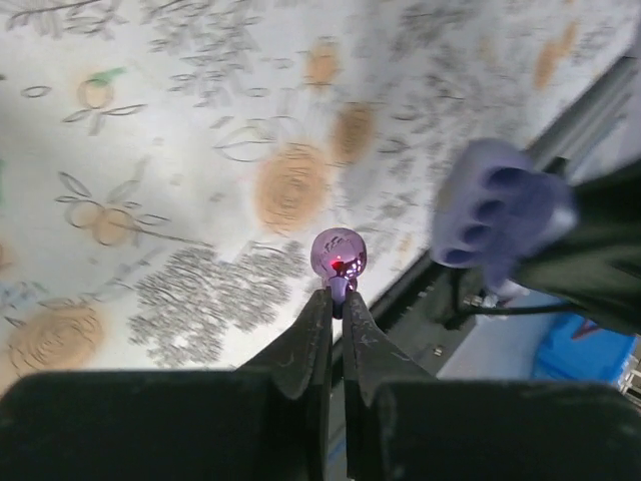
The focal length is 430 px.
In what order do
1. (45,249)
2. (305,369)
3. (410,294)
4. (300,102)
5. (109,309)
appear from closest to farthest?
(305,369) < (45,249) < (109,309) < (300,102) < (410,294)

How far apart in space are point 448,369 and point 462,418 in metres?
0.42

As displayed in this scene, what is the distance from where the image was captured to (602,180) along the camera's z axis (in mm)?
169

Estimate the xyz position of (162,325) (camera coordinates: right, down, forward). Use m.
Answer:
(-0.062, 0.033, 0.173)

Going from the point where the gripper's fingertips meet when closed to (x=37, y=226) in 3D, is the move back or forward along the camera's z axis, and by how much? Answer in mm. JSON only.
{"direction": "back", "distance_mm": 19}

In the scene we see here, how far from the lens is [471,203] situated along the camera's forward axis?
6.86 inches

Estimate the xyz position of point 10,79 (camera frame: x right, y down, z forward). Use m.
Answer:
(-0.079, -0.041, 0.114)

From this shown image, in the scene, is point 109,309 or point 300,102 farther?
point 300,102

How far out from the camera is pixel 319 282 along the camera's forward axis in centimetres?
23.2

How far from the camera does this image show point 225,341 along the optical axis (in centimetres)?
20.0

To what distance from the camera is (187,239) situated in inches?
6.56

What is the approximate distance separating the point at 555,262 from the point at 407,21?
132mm

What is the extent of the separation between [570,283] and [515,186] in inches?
1.74

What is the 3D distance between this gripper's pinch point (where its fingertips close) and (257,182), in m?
0.06

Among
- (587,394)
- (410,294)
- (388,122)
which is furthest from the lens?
(410,294)

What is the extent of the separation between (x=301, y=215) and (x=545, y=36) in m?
0.25

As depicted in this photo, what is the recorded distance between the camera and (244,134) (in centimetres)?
16.7

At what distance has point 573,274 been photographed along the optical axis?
0.16 meters

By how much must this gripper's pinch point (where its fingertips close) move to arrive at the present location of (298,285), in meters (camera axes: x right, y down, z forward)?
(-0.016, 0.002, 0.072)

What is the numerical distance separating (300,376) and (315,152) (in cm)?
13.6

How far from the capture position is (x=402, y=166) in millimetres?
246

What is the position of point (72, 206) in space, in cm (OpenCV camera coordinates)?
(-7.5, -1.0, 13.5)

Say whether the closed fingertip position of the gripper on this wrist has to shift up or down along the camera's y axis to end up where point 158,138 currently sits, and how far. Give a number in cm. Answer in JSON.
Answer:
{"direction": "up", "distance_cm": 5.4}

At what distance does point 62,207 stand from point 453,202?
0.14m

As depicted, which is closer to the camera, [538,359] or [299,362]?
[299,362]

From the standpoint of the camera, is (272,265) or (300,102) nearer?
(300,102)

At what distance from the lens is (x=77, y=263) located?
14.2cm
